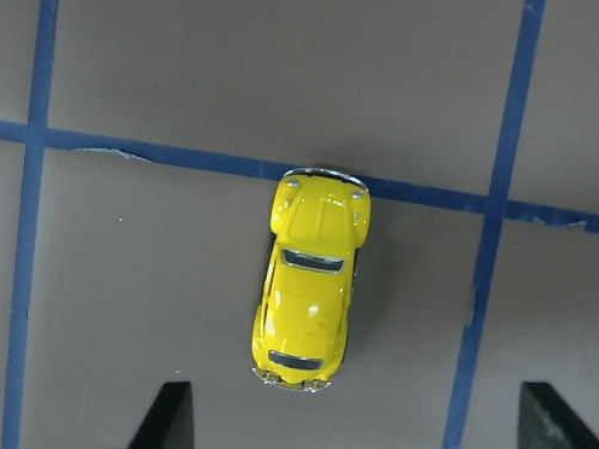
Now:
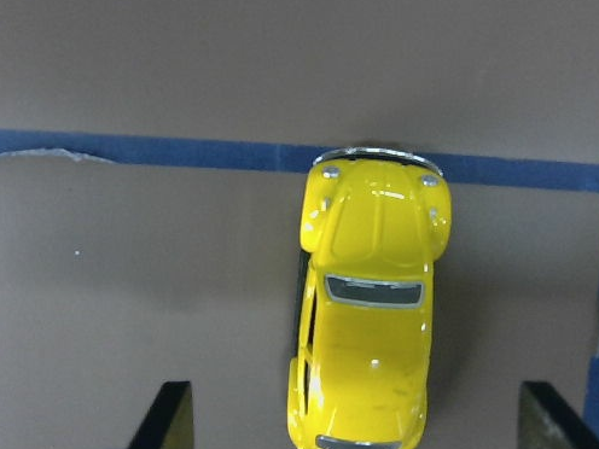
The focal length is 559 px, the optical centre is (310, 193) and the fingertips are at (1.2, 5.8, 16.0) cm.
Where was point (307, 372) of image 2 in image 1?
[266, 310]
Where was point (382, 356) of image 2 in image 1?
[314, 302]
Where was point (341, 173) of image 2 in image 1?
[299, 184]
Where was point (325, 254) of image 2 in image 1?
[284, 235]
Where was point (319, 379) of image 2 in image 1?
[272, 313]
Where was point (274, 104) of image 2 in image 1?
[261, 132]
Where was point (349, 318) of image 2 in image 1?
[295, 276]
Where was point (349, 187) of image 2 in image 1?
[303, 194]
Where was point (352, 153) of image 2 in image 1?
[309, 172]
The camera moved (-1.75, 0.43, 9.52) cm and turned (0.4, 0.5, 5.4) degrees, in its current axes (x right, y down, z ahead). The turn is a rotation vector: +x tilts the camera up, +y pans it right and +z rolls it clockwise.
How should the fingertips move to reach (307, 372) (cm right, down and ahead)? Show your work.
In image 1: (266, 310)
Lens distortion: small
Without the rotation = (266, 310) rotated by (-0.4, -0.5, -5.4) degrees = (272, 318)
Disparity in y = 318 - 372 = -54 px
Pixels from centre = 318 - 193 = 125 px
Depth = (focal length · move down - pixels from centre · move ahead) / disparity = (559 · 0.43 - 125 · 9.52) / (-54) = (240.37 - 1190) / (-54) = -949.63 / (-54) = 17.6 cm
Right of the camera = (x - centre x) · depth / focal length = (307 - 310) · 17.6 / 559 = -0.1 cm
Down from the camera = (y - centre y) · depth / focal length = (372 - 193) · 17.6 / 559 = 5.6 cm
From the fingertips = (right, down, depth) - fingertips = (-0.1, 5.6, 17.6) - (1.2, 5.8, 16.0) = (-1.3, -0.2, 1.6) cm
Would the fingertips close on that exact spot? no
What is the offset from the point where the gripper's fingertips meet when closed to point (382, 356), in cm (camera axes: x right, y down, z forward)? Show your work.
In image 1: (314, 302)
Lens distortion: small
Without the rotation = (314, 302) rotated by (-0.4, -0.5, -5.4) degrees = (320, 305)
Disparity in x = 320 - 382 = -62 px
Pixels from centre = 320 - 310 = 10 px
Depth = (focal length · move right - pixels from centre · move ahead) / disparity = (559 · (-1.75) - 10 · 9.52) / (-62) = (-978.25 - 95.2) / (-62) = -1073.45 / (-62) = 17.3 cm
Right of the camera = (x - centre x) · depth / focal length = (382 - 310) · 17.3 / 559 = 2.2 cm
Down from the camera = (y - centre y) · depth / focal length = (356 - 193) · 17.3 / 559 = 5.0 cm
From the fingertips = (right, down, depth) - fingertips = (2.2, 5.0, 17.3) - (1.2, 5.8, 16.0) = (1.0, -0.8, 1.3) cm
Would the fingertips close on that exact spot? maybe
